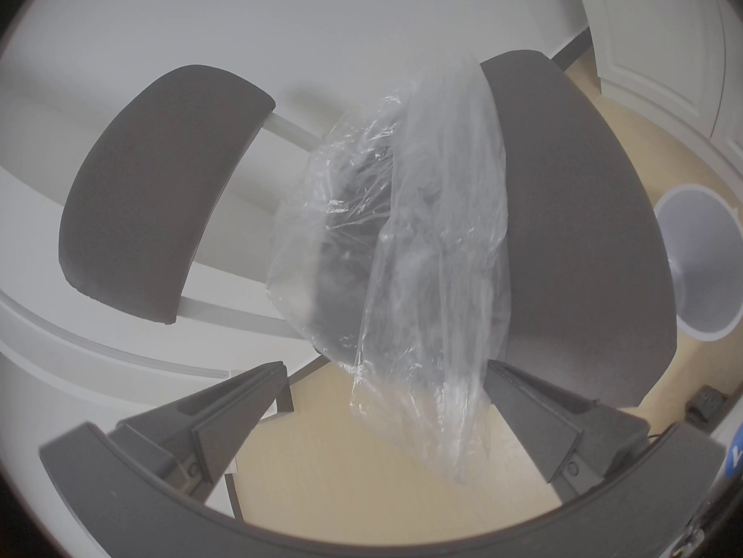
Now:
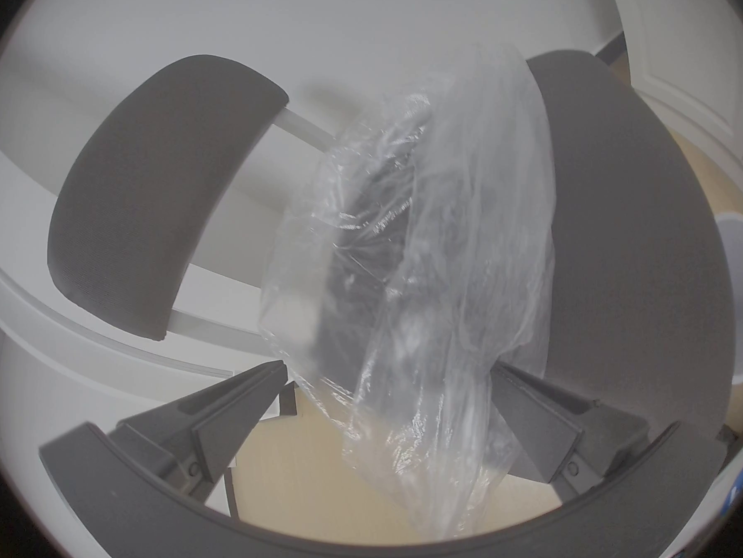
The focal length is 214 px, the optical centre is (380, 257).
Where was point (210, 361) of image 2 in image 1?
[210, 359]
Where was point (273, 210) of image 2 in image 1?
[263, 209]
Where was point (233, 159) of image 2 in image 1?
[232, 160]
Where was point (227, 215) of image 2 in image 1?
[221, 215]
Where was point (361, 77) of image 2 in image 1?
[342, 82]
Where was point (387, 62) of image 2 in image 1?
[366, 67]
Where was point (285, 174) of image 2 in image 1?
[274, 175]
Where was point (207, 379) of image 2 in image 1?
[206, 380]
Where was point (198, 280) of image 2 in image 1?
[202, 274]
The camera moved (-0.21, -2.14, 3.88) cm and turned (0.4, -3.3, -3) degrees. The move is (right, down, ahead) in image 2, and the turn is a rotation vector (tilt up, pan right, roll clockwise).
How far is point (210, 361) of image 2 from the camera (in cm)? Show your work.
Same point in image 1: (210, 359)
Lens distortion: too large to triangulate
Estimated depth ≈ 59.8 cm
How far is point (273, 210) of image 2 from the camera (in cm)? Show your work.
Same point in image 1: (263, 209)
Lens distortion: too large to triangulate
Estimated depth ≈ 56.8 cm
